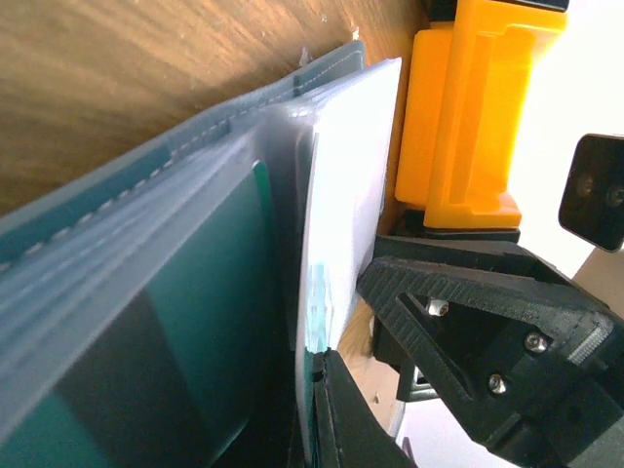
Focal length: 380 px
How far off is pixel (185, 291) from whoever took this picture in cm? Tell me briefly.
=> Roughly 5.9 cm from the viewpoint.
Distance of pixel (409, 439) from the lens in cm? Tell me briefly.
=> About 72.6 cm from the camera.
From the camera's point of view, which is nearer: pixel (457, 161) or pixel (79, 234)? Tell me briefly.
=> That would be pixel (79, 234).
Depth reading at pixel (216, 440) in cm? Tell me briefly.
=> Somewhere near 7.8 cm.
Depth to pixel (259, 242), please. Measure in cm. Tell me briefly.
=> About 7.8 cm.
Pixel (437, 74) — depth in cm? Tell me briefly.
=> Around 21.7 cm.
